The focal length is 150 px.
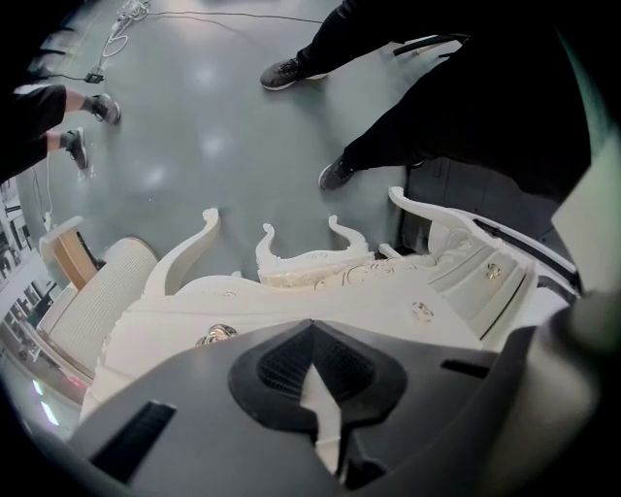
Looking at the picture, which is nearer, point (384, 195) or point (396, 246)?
point (384, 195)

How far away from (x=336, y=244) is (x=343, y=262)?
43.2 centimetres

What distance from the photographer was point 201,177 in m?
0.54

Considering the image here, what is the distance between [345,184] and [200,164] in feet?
2.30

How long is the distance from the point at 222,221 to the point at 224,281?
0.59m

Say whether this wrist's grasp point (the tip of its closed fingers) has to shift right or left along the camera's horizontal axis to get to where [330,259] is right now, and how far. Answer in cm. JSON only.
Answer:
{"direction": "right", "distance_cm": 5.4}

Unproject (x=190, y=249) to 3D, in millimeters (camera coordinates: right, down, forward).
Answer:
(-364, 5, 369)

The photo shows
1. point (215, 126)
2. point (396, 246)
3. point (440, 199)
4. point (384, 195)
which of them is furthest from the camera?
point (396, 246)

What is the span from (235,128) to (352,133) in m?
0.53

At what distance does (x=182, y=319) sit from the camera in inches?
5.83

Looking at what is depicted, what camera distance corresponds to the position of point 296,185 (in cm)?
66.2

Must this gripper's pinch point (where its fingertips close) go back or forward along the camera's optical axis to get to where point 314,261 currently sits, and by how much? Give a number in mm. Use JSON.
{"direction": "forward", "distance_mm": 356}

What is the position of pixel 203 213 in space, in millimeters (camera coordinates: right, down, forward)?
(-516, -169, 598)

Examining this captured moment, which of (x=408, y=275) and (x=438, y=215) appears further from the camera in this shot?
(x=438, y=215)

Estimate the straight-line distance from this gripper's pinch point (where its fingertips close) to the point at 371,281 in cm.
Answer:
13.9

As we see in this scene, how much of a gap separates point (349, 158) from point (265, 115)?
1.319 ft

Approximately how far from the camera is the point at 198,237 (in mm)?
431

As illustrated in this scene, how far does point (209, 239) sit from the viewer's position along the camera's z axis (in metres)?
0.48

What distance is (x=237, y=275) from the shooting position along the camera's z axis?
833 millimetres

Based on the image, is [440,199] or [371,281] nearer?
[371,281]

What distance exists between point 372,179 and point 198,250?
0.84 m

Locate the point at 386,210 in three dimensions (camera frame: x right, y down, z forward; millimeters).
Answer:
(458, -231, 813)

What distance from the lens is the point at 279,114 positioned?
1.578 feet

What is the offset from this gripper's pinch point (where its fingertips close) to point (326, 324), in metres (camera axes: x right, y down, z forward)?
(0.003, 0.003, -0.010)

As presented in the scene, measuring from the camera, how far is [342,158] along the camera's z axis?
22.69 inches

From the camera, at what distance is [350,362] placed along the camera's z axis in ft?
0.22

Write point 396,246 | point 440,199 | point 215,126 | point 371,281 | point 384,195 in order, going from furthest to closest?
point 396,246 > point 384,195 > point 440,199 > point 215,126 > point 371,281
